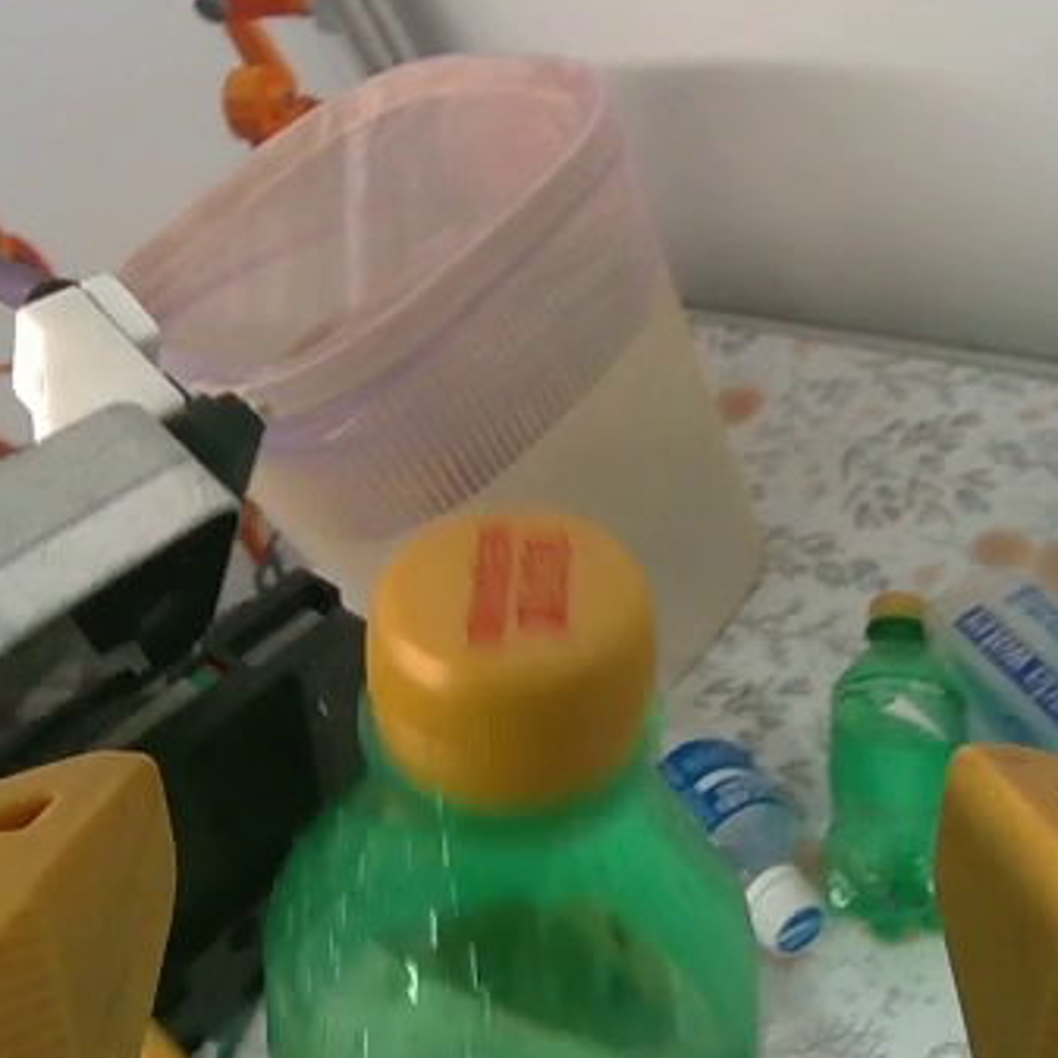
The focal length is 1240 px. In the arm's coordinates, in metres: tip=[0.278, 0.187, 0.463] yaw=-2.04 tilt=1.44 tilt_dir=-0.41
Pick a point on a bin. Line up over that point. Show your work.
Bin: at (481, 365)
Where the gripper would land: below the image
Offset right in the image ≈ -0.111 m
Offset up in the image ≈ 0.372 m
Image right, in the arm's axes = (cos(yaw), sin(yaw)) = (cos(-2.04), sin(-2.04)) = (-0.452, -0.892)
Image up, in the arm's axes = (-sin(yaw), cos(yaw)) = (0.892, -0.452)
Move = offset right * image right + offset up * image up = -0.111 * (-0.452, -0.892) + 0.372 * (0.892, -0.452) = (0.382, -0.069) m
Goal = tip + move = (0.278, 0.187) + (0.382, -0.069) = (0.660, 0.118) m
Distance to move = sqrt(0.382^2 + (-0.069)^2) = 0.388 m
Lined up to begin with (within 0.02 m)? 0.388 >= 0.02, so no
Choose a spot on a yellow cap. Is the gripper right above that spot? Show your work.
Yellow cap: at (510, 642)
Where the gripper would land: below the image
Offset right in the image ≈ -0.007 m
Offset up in the image ≈ 0.025 m
Image right, in the arm's axes = (cos(yaw), sin(yaw)) = (cos(-2.04), sin(-2.04)) = (-0.452, -0.892)
Image up, in the arm's axes = (-sin(yaw), cos(yaw)) = (0.892, -0.452)
Move = offset right * image right + offset up * image up = -0.007 * (-0.452, -0.892) + 0.025 * (0.892, -0.452) = (0.025, -0.005) m
Goal = tip + move = (0.278, 0.187) + (0.025, -0.005) = (0.303, 0.182) m
Distance to move = sqrt(0.025^2 + (-0.005)^2) = 0.025 m
Lined up (within 0.02 m)? 0.025 >= 0.02, so no
